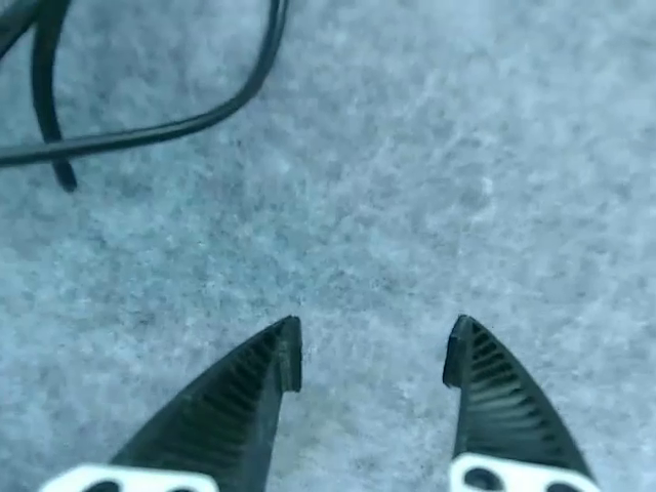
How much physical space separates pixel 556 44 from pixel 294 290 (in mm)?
97

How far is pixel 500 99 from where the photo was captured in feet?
0.410

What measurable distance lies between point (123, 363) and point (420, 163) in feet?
0.331

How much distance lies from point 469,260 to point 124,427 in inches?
4.35

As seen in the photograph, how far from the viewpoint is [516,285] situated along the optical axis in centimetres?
13.2

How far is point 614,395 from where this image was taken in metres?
0.137

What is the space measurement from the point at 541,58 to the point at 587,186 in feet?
0.121

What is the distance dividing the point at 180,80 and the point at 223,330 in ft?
0.226

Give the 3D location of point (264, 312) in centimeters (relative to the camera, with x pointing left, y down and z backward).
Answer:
(2.1, 1.9, -13.1)

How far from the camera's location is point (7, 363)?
132 millimetres

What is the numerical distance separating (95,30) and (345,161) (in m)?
0.073

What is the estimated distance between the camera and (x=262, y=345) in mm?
109

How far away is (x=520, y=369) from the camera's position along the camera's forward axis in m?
0.099

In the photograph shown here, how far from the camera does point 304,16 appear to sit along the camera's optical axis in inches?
4.77

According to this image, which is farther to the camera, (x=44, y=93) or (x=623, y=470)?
(x=623, y=470)

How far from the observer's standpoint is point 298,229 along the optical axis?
12.8 cm

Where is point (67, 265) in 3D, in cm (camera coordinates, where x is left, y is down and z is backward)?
(7.6, 0.5, -12.8)

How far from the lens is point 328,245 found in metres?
0.129

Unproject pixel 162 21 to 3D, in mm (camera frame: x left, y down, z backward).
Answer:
(46, -59, -120)

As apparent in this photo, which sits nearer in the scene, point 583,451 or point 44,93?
point 44,93
